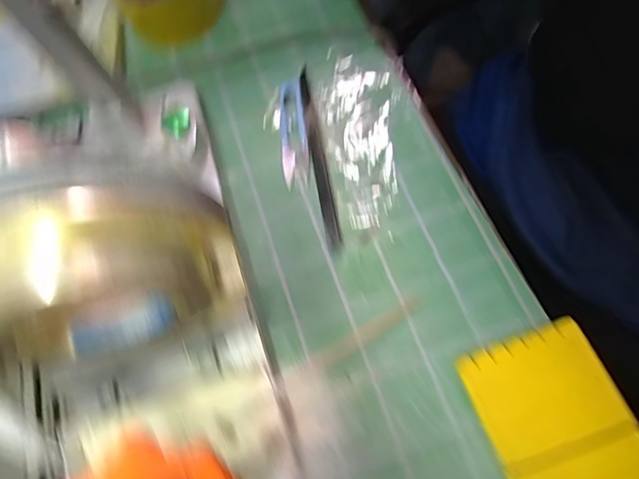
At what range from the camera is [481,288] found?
312 mm

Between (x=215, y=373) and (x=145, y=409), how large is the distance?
0.05 meters

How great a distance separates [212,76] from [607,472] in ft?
1.34

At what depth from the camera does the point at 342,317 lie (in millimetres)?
313

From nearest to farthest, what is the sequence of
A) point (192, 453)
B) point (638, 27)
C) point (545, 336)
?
1. point (192, 453)
2. point (545, 336)
3. point (638, 27)

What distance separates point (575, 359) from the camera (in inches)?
10.71

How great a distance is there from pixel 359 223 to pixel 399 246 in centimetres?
3.6

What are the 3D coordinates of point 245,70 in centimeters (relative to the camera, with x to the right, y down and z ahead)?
(-6.9, -15.6, 39.3)

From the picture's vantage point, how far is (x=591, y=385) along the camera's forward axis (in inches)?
10.51

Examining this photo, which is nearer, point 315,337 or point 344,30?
point 315,337

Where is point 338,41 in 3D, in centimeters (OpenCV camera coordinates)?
(1.8, -18.5, 40.0)

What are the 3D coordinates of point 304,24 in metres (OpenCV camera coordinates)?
(-0.015, -0.207, 0.412)

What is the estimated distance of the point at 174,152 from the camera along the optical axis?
33.6 cm

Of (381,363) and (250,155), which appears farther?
(250,155)

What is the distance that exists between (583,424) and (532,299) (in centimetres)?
8.1

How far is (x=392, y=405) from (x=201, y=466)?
18.2 centimetres

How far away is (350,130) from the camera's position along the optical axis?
1.219 feet

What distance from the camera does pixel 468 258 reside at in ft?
1.06

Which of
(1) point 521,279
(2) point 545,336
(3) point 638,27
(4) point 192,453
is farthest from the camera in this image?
(3) point 638,27

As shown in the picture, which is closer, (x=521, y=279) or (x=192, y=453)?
(x=192, y=453)

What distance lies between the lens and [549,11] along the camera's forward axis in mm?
393

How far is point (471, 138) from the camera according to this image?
409mm

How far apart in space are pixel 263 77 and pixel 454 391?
0.31 meters
